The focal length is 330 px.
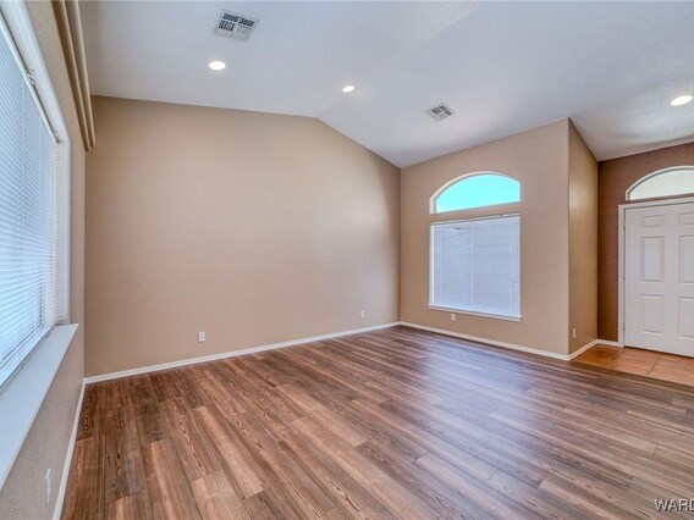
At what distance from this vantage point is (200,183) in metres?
3.99

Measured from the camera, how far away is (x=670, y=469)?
211 cm

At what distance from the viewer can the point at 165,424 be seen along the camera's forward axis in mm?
2511

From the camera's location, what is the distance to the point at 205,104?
3.97m

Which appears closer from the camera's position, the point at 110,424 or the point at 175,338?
the point at 110,424

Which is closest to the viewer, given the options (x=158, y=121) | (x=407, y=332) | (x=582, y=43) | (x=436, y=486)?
(x=436, y=486)

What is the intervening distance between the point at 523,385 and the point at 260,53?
13.6ft

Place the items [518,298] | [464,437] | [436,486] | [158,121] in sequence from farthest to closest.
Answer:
[518,298] → [158,121] → [464,437] → [436,486]

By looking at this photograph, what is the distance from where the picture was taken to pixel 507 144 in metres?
4.74

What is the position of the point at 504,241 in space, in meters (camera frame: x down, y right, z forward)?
(-0.27, 2.25, 4.87)

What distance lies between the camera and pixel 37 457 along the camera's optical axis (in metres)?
1.19

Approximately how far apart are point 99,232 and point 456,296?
16.2 ft

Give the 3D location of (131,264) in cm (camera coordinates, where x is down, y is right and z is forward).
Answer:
(5, -239, 354)

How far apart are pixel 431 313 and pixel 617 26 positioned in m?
4.15

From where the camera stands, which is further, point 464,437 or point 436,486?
point 464,437

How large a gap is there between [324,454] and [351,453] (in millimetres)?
178

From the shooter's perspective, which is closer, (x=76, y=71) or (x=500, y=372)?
(x=76, y=71)

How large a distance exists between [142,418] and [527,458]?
285 centimetres

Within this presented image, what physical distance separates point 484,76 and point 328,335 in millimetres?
3960

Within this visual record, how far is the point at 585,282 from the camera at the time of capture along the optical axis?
469 centimetres

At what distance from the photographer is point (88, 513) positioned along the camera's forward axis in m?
1.63

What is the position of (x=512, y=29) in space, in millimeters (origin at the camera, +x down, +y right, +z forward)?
(-2062, 1473, 3029)

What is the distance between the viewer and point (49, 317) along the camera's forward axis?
2.05 metres
